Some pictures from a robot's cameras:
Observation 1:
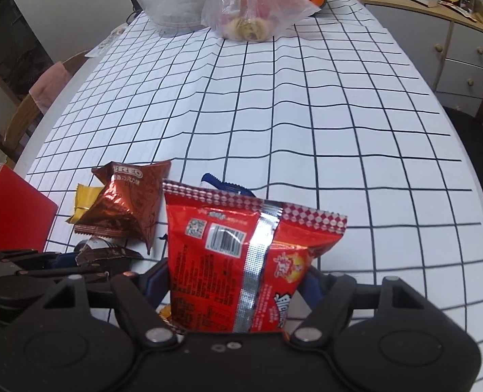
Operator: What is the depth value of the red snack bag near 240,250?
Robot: 11.3 cm
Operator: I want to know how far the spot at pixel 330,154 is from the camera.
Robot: 23.9 cm
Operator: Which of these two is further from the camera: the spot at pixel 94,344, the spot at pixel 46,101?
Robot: the spot at pixel 46,101
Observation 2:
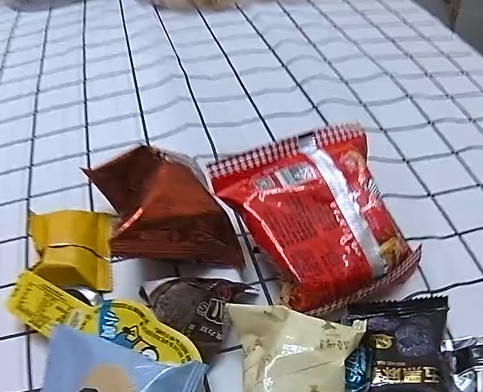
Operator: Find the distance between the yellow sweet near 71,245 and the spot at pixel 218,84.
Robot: 21.9 cm
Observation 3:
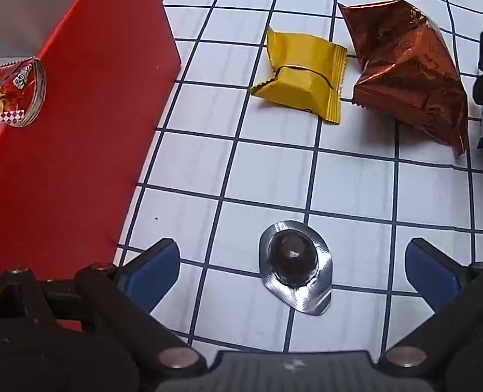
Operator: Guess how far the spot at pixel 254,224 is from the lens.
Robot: 20.6 cm
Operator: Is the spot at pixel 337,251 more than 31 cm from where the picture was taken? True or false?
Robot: false
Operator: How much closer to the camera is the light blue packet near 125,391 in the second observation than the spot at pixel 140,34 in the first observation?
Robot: 35.6 cm
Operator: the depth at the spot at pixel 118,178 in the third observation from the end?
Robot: 21.1 cm
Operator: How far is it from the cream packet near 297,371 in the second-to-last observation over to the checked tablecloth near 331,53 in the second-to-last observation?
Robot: 36.3 cm
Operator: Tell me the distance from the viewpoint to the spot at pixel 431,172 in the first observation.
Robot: 20.5 cm
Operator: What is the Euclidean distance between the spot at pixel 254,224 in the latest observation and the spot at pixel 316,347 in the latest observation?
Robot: 7.2 cm
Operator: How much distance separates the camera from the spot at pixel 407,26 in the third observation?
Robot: 18.6 cm
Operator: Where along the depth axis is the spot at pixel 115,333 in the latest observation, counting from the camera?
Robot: 7.6 cm
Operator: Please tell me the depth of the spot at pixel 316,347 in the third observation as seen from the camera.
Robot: 17.7 cm
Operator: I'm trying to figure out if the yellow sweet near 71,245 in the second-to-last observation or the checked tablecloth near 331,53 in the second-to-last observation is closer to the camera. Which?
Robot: the yellow sweet
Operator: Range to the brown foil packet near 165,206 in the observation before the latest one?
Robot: 26.3 cm
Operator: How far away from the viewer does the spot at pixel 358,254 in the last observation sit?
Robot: 19.1 cm
